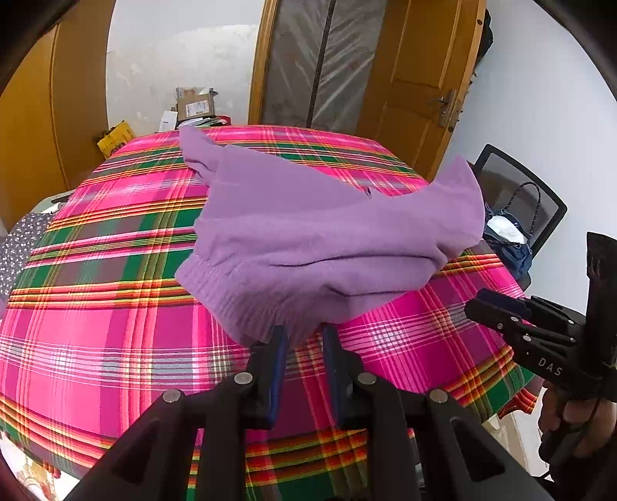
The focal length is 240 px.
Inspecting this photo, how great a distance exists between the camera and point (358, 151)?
536 millimetres

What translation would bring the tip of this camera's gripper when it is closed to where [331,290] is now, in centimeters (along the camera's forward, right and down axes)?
(4.0, 1.8, -2.0)

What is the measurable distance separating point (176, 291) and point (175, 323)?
1.28 inches

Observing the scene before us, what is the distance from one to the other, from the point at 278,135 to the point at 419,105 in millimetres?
813

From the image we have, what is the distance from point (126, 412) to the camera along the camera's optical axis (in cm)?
10.7

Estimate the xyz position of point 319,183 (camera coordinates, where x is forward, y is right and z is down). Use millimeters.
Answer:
(318, 19, -123)

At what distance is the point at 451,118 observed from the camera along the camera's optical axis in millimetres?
668

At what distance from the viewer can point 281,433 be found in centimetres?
12.6

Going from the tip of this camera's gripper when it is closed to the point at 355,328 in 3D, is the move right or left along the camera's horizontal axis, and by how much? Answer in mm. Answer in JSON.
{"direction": "right", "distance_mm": 41}

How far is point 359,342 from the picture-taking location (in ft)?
0.595

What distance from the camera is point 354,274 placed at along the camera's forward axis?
174 mm

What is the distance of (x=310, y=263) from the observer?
0.180 m

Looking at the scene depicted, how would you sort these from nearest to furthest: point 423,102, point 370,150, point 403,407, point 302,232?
point 403,407, point 302,232, point 370,150, point 423,102

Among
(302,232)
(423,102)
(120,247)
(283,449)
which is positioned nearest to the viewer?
(283,449)

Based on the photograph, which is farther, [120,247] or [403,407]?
[120,247]

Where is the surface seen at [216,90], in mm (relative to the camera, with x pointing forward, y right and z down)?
(1001, -514, -1037)

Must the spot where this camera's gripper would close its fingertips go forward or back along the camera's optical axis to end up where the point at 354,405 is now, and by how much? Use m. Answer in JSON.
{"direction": "back", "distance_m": 0.061}

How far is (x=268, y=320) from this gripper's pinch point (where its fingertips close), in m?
0.033

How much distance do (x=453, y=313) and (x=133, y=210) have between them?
16.29 inches

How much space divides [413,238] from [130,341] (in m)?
0.255

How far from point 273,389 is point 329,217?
0.165m

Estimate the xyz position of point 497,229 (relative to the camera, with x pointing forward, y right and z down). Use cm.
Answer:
(60.1, 64.7, -13.7)

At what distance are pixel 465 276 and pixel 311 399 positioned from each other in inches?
9.95

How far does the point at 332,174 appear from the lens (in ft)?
1.290

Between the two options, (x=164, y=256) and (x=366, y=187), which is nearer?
(x=164, y=256)

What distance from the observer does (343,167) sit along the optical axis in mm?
430

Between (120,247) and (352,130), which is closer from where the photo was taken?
(120,247)
